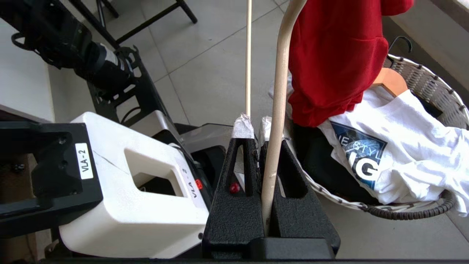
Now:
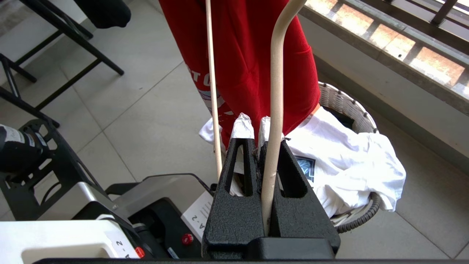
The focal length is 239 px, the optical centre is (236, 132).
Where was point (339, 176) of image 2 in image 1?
[410, 166]
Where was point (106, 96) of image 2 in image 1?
[177, 42]
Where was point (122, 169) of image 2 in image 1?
[180, 113]
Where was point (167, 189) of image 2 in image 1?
[223, 138]
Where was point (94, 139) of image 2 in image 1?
[160, 80]
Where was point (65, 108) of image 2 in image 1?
[139, 46]
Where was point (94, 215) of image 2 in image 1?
[166, 141]
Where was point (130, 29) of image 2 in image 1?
out of view
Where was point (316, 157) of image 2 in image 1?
[389, 139]
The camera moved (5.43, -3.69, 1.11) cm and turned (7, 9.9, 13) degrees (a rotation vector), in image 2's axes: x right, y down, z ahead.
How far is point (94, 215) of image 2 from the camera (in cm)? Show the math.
In image 1: (166, 141)
Lens distortion: small
Without the rotation = (166, 141) rotated by (-7, -9.9, -13) degrees = (125, 194)
Disparity in x = 125 − 94 = 31 px
Pixels from centre = 125 − 236 = -111 px
Depth = (focal length × move right − pixels from centre × move ahead) ÷ disparity = (239 × 5.43 − (-111) × 1.11) ÷ 31 = (1297.77 − (-123.21)) ÷ 31 = 1420.98 ÷ 31 = 45.8 cm
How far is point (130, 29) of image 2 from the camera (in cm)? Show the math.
In image 1: out of view, so can't triangulate
Depth by eye ≈ 131.3 cm
